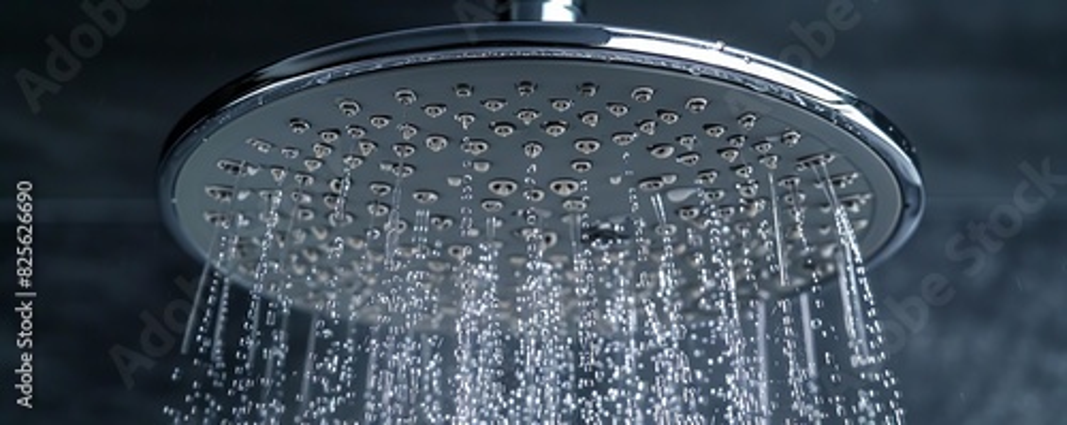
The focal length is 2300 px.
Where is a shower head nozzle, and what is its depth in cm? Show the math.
Pixel: (532, 165)
Endpoints: (161, 178), (910, 165)
Size in pixels = √((910 - 161)² + (178 - 165)²) = 749 px
True size ≈ 21.5 cm
Depth = focal length × true size / size in pixels = 2300 × 21.5 / 749 = 66.0 cm
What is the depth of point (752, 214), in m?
0.687
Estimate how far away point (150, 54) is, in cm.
82.3
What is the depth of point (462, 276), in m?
0.743
